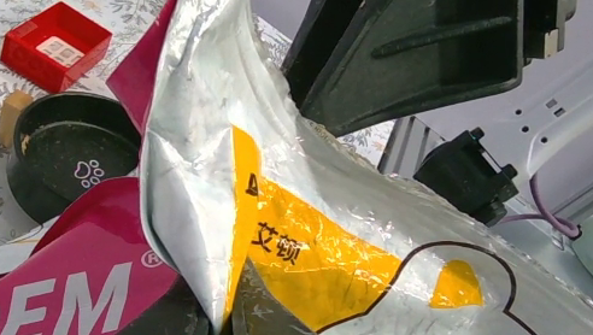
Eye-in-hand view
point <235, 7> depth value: 5.2 inches
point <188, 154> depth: 4.5 inches
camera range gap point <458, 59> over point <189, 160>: 3.2 inches
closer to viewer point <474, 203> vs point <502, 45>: point <502, 45>
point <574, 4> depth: 7.7 inches
